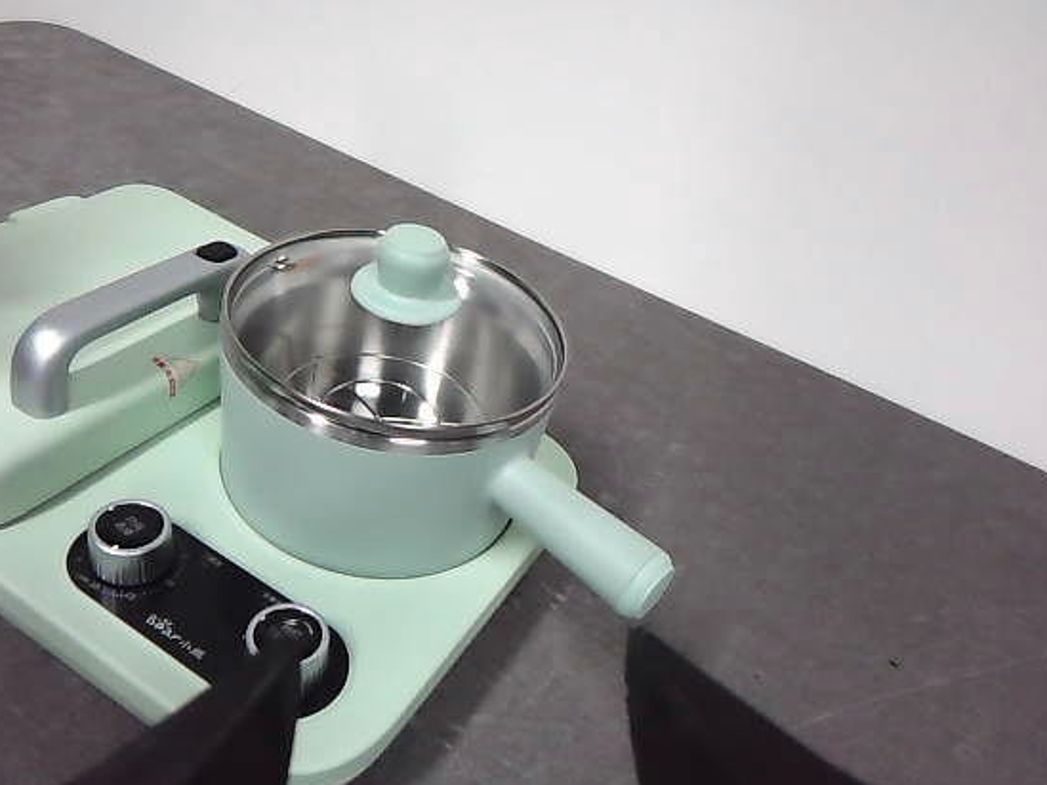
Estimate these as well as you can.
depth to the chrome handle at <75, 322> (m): 0.372
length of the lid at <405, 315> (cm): 15.3
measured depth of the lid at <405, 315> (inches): 14.3
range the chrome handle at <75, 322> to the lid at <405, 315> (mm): 143
